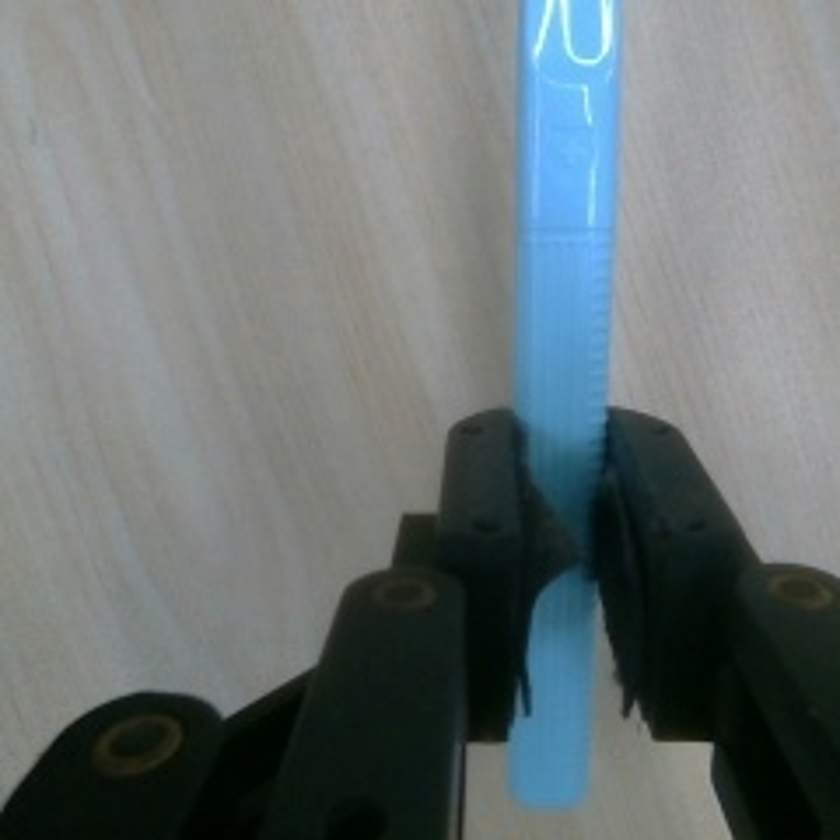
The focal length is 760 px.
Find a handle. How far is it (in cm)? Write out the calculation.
Position in the image: (561, 264)
Opposite edges: (514, 405), (605, 406)
Apparent size = sqrt((605 - 514)**2 + (406 - 405)**2) = 91 px
Actual size ~ 1.1 cm
Depth = focal length * actual size / apparent size = 760 * 1.1 / 91 = 9.2 cm
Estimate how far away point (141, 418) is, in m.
0.138
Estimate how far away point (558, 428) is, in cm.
9.5
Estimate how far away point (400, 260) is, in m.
0.133
